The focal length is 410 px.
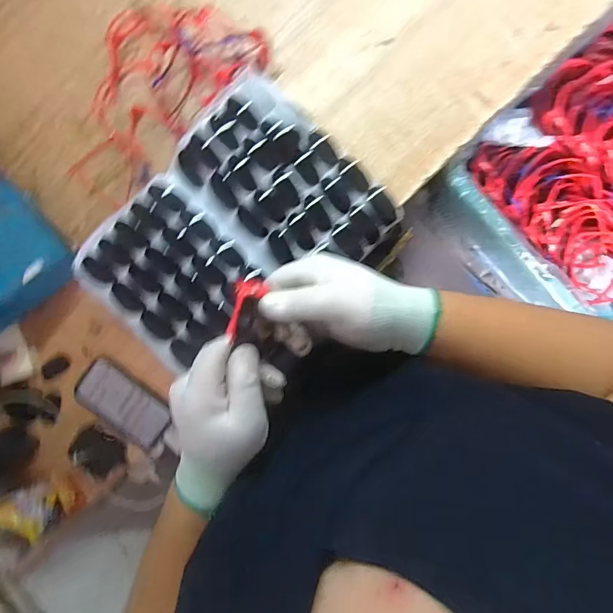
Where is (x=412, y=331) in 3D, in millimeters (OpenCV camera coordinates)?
(86, 20, 331)

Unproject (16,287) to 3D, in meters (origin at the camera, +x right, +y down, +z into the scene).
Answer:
(-0.402, -0.028, 0.579)

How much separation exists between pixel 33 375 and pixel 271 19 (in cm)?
69.5

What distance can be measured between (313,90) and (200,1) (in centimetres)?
22.7

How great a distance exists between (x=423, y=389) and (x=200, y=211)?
1.313ft

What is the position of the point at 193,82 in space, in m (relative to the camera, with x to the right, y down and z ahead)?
(-0.183, -0.364, 0.653)

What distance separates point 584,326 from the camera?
0.33 meters

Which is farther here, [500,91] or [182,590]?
[500,91]

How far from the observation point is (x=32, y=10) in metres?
0.65

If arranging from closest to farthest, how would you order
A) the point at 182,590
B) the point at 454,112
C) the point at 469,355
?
the point at 182,590, the point at 469,355, the point at 454,112

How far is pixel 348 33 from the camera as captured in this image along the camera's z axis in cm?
64.6

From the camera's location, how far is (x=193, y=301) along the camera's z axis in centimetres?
58.9

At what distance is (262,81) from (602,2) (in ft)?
1.85

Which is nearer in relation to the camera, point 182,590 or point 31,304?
point 182,590

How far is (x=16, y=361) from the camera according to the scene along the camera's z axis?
2.233 feet

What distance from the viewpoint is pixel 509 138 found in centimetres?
70.8

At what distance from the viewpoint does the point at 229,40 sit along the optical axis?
1.902ft

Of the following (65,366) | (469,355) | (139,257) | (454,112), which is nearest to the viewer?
(469,355)

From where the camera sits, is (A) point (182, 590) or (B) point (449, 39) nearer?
(A) point (182, 590)

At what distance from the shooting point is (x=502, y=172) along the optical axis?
0.70m

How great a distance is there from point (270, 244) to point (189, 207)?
12.7cm

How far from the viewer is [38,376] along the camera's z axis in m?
0.69

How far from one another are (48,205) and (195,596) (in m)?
0.60
